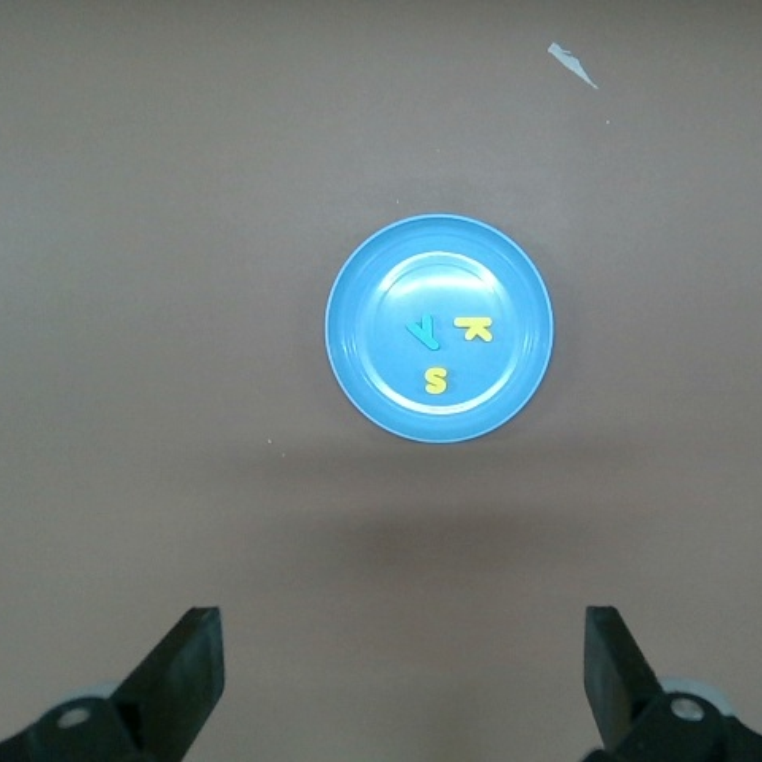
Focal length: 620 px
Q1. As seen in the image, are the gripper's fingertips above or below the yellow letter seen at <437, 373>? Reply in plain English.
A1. The gripper's fingertips appear below the yellow letter seen at <437, 373> in the image.

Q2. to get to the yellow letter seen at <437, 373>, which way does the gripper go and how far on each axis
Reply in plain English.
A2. Move 0.3cm right, 4.1cm up and 39.2cm forward.

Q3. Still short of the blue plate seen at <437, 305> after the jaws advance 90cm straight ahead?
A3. no

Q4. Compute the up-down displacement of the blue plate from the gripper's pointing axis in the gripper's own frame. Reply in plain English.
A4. 10.1cm up in the tool frame.

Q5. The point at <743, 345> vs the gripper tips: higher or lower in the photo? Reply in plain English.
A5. The point at <743, 345> is higher in the photo.

